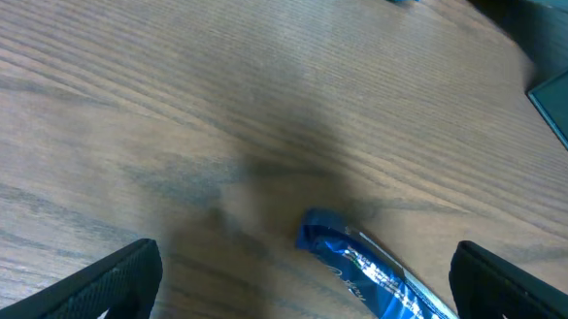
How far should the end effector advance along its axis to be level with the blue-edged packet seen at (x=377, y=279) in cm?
About 5.8 centimeters

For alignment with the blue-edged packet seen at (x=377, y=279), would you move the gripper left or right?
Right

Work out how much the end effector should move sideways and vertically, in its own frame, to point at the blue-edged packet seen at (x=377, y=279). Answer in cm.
Right 4.4 centimeters, down 7.7 centimeters

